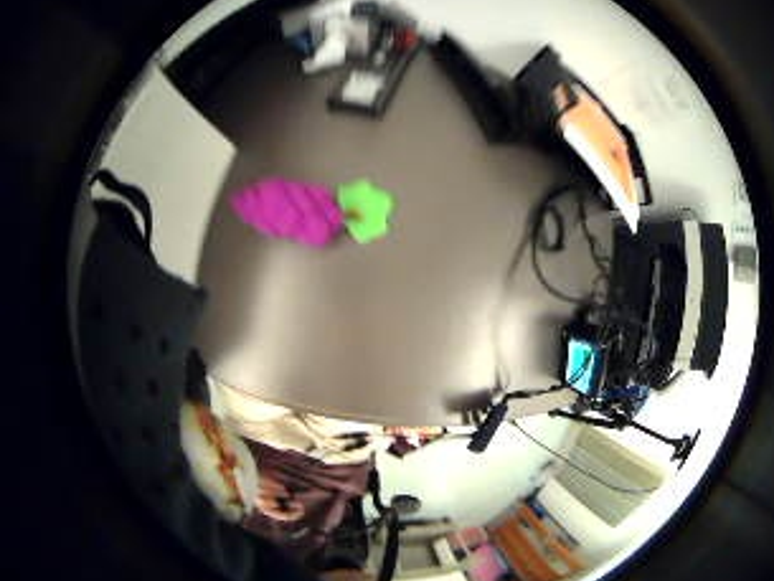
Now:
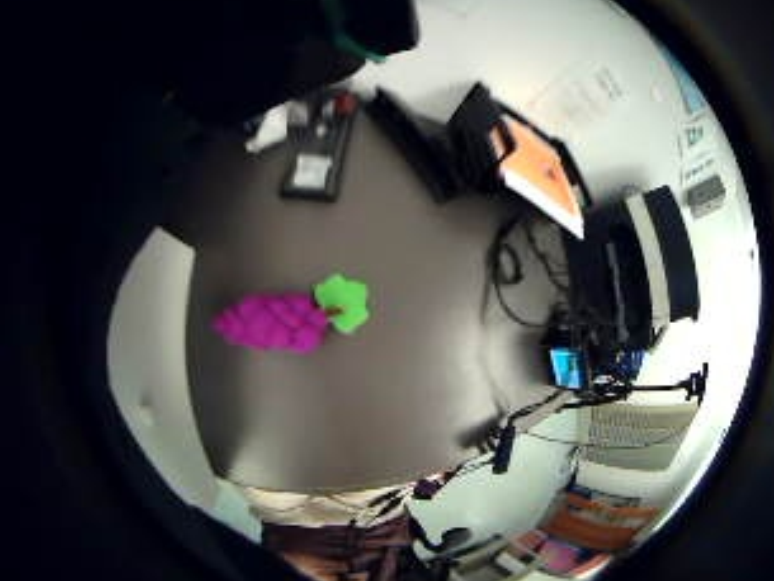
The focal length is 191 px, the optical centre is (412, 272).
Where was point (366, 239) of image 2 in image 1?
[404, 158]
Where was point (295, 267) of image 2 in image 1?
[327, 171]
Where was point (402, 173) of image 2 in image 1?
[455, 109]
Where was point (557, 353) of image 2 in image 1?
[576, 344]
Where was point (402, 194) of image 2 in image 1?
[451, 126]
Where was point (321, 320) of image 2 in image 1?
[336, 219]
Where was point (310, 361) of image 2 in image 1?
[317, 263]
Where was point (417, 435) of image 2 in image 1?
[402, 375]
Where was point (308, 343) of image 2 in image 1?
[317, 237]
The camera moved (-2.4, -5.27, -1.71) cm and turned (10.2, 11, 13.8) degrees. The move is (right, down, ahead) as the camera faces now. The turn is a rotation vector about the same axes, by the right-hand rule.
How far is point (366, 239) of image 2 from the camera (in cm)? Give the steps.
Same point in image 1: (404, 158)
Lens distortion: too large to triangulate
Estimated depth ≈ 26.7 cm
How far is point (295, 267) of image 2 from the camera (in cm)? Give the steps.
Same point in image 1: (327, 171)
Lens distortion: too large to triangulate
Estimated depth ≈ 22.4 cm
